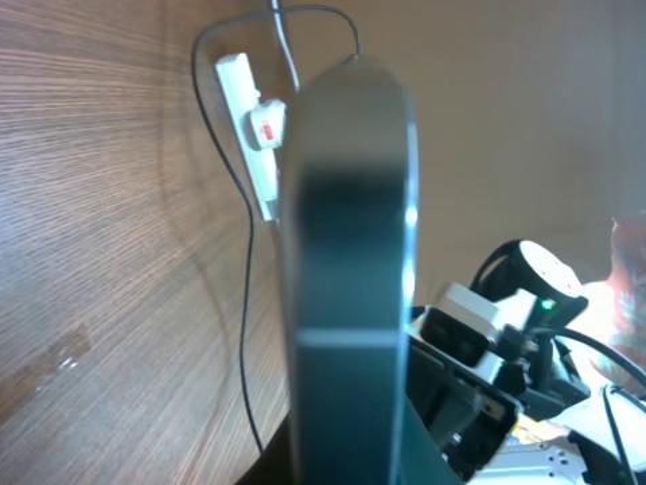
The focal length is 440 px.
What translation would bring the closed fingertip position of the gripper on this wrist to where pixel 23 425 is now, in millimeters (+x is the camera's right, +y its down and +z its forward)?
(-141, 48, 112)

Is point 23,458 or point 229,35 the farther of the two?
point 229,35

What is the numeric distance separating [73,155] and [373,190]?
0.870 ft

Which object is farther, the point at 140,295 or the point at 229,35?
the point at 229,35

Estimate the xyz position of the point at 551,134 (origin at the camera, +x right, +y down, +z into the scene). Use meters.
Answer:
(0.463, -0.220, 0.849)

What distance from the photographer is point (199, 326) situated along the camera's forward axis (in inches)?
14.76

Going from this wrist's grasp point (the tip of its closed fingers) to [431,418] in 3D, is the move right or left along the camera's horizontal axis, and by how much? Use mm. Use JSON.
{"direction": "right", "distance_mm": 58}

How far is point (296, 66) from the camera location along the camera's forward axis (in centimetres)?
84.6

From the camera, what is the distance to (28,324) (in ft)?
0.709

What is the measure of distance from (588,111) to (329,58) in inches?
20.68

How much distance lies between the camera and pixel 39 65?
0.806 ft

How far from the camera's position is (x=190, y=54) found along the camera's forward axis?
431 millimetres

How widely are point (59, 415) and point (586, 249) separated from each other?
1.018 metres

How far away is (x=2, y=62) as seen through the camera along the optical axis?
22.4 cm

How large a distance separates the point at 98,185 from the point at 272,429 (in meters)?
0.352

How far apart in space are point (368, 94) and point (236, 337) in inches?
16.54

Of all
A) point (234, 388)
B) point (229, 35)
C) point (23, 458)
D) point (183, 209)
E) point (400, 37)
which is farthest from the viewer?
point (400, 37)

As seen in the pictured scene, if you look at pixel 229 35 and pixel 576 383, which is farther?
pixel 229 35

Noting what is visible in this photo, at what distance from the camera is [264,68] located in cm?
68.0

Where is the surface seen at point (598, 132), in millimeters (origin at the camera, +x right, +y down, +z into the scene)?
(560, -223, 841)

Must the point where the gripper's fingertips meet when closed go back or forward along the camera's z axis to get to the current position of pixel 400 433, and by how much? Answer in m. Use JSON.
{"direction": "back", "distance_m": 0.039}

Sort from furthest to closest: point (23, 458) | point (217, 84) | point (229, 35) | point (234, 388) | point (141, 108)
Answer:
point (229, 35) > point (217, 84) > point (234, 388) > point (141, 108) > point (23, 458)

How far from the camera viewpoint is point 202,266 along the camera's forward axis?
1.296 ft

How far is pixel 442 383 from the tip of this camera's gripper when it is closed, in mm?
187

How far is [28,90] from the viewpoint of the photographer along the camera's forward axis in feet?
0.776

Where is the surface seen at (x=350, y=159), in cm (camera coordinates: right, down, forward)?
(0.3, -0.9, 4.6)

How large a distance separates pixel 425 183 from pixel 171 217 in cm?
65.5
